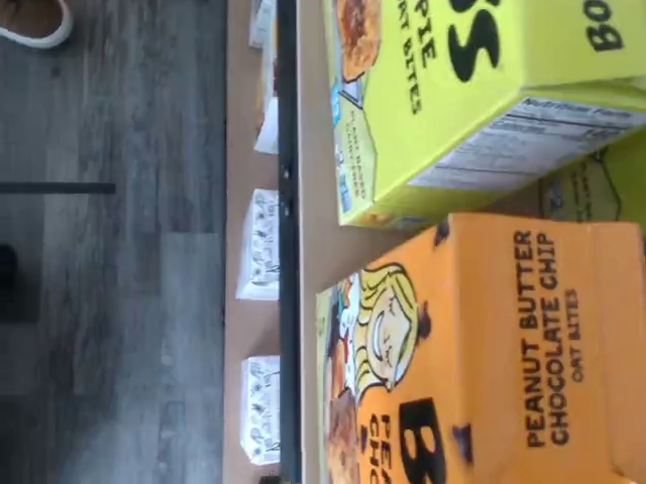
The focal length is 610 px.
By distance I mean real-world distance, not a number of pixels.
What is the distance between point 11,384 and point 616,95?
948 mm

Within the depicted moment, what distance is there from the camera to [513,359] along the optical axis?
0.404ft

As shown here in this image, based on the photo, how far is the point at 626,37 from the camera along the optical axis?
149mm

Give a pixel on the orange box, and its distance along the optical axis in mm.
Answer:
(505, 353), 123 mm

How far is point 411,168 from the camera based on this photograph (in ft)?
0.677

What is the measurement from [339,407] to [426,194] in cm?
8.5

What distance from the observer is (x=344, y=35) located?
0.871ft

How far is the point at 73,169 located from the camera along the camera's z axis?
0.980m

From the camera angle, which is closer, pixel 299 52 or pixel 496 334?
pixel 496 334

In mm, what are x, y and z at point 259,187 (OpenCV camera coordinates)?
(-114, -105, 965)

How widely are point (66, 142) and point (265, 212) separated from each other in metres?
0.428

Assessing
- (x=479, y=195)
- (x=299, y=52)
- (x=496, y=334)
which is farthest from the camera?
(x=299, y=52)

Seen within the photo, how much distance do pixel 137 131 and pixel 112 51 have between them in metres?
0.148

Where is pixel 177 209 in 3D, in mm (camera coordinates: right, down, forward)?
(-255, -72, 1004)

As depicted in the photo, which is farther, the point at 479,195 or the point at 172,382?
the point at 172,382

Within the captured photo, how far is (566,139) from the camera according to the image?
6.94 inches

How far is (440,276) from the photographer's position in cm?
12.9

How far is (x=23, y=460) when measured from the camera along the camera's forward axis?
0.881 m
